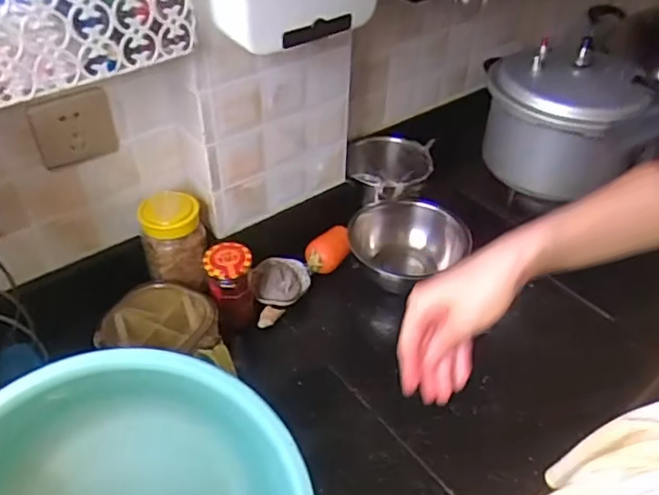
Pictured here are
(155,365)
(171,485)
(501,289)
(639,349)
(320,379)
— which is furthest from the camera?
(639,349)

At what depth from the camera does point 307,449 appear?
710mm

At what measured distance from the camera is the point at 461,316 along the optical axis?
486mm

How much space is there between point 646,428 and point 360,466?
32.4 cm

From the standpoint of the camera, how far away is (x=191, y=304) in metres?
0.763

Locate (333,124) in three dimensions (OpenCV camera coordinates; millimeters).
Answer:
(6, -187, 881)

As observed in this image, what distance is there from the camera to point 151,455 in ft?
2.216

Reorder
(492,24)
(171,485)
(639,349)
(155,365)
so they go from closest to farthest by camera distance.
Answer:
(155,365) < (171,485) < (639,349) < (492,24)

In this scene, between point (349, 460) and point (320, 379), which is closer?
point (349, 460)

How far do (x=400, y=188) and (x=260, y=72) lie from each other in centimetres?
32.8

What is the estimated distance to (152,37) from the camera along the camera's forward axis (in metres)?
0.595

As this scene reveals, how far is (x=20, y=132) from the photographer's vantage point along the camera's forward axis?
65.6cm

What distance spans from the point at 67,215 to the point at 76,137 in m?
0.113

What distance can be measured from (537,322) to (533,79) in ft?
1.221

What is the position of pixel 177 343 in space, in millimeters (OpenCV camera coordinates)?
(-196, 124, 746)

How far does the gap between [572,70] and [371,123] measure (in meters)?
0.351

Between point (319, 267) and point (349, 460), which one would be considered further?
point (319, 267)

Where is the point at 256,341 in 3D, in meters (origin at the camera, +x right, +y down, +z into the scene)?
(-0.106, 0.136, 0.838)

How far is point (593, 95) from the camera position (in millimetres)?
857

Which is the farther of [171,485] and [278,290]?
[278,290]

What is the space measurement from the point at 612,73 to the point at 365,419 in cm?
65.3

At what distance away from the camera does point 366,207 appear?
0.968m

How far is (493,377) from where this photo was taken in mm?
859
